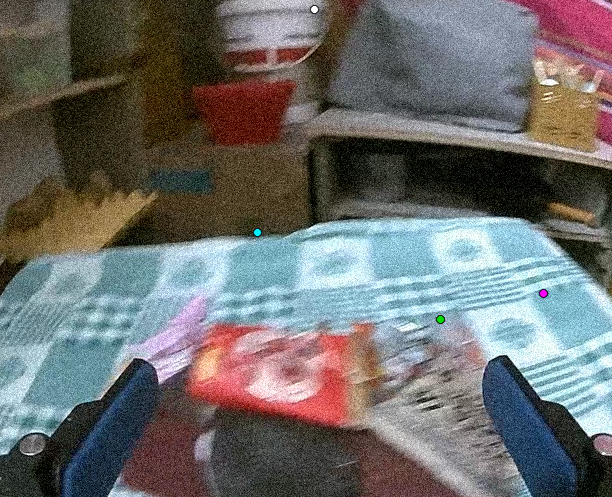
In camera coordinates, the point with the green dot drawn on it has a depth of 355 mm.
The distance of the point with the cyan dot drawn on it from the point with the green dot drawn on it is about 511 mm.
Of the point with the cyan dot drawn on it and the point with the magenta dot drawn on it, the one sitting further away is the point with the cyan dot drawn on it.
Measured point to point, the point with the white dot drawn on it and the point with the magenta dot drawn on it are 866 mm apart.
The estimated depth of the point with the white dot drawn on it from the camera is 882 mm.
